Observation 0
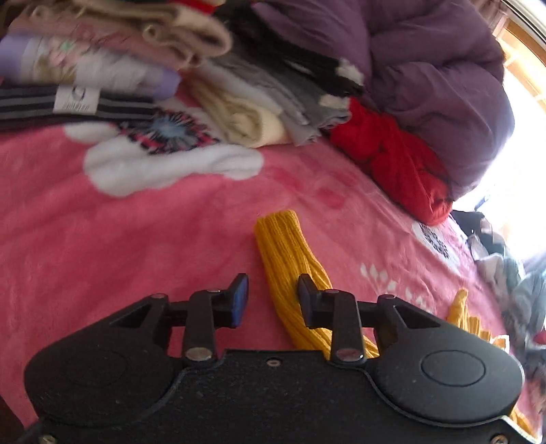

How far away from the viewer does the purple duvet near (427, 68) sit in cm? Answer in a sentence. The purple duvet near (427, 68) sits about 44.5 cm away.
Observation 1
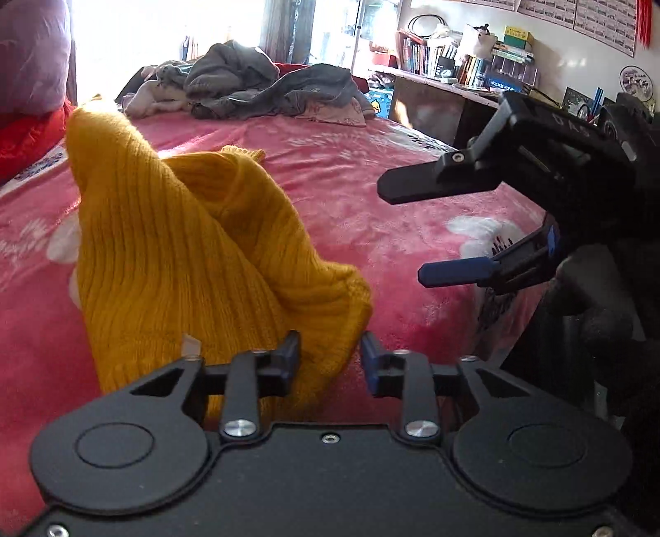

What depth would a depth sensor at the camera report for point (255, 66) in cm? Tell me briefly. Roughly 69.0 cm.
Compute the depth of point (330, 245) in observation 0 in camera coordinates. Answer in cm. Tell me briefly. Depth: 26.3 cm.
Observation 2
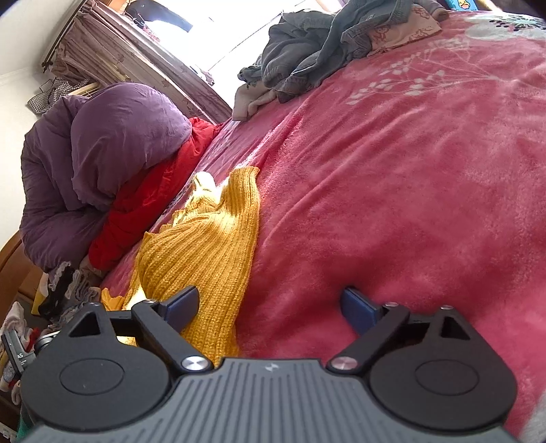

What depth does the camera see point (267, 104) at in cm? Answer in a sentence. Point (267, 104) sits about 63.6 cm away.
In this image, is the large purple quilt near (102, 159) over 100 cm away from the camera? No
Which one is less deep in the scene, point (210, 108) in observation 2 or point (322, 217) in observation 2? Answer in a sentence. It looks like point (322, 217) in observation 2 is nearer.
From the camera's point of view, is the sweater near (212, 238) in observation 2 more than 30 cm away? No
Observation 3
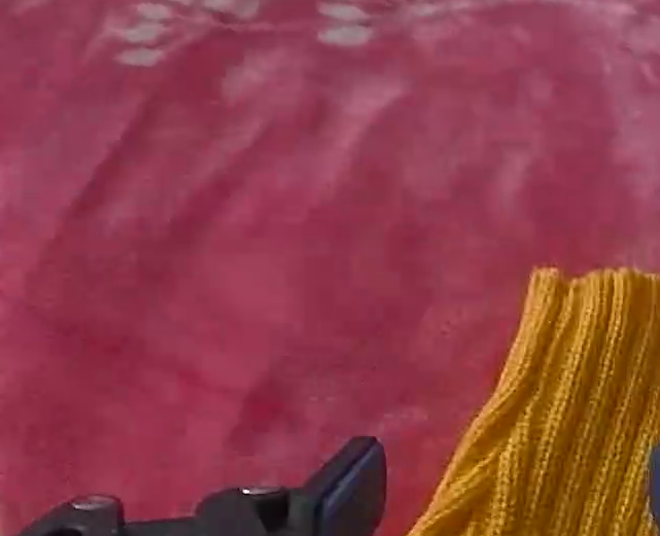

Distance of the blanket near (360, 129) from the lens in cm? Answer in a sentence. The camera is 25.6 cm from the blanket near (360, 129).
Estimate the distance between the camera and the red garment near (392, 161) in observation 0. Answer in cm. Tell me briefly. Depth: 49.1 cm.
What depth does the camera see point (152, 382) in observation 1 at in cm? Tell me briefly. Roughly 7.5 cm from the viewpoint.
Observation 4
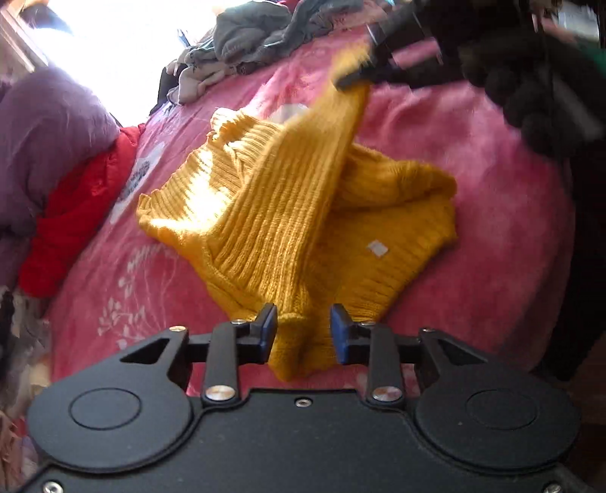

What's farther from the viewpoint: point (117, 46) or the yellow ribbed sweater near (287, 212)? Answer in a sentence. Point (117, 46) lies farther out.
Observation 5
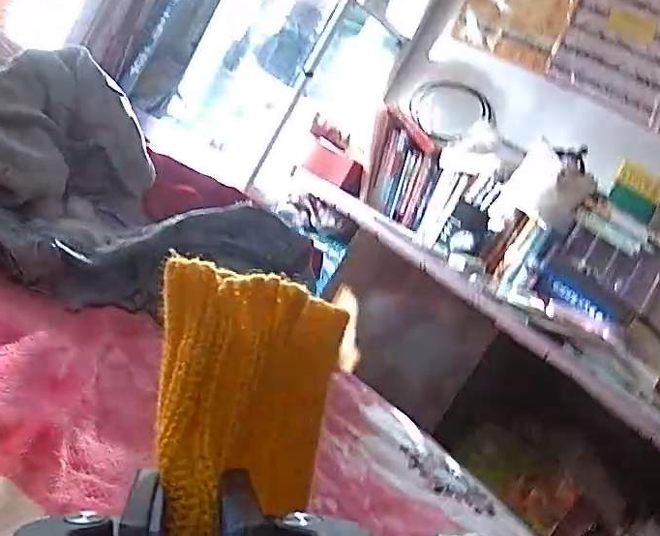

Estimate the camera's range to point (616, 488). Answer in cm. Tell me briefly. Looks like 136.2 cm.
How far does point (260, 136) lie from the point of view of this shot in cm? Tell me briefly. Close to 206.1 cm.
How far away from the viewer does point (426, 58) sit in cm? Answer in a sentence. It's roughly 214.9 cm from the lens.
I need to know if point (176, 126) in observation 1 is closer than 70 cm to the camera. Yes
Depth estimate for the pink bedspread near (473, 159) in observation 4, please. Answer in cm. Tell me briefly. Roughly 20.3 cm from the viewpoint.
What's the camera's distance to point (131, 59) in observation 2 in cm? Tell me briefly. Roughly 160.5 cm from the viewpoint.
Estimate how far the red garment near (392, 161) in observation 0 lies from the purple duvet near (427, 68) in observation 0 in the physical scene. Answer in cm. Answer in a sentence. My estimate is 26.5 cm.
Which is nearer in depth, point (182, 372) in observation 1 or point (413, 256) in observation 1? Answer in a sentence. Point (182, 372) in observation 1 is in front.
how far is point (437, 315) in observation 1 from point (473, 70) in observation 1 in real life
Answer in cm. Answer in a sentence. I'd say 160.9 cm.
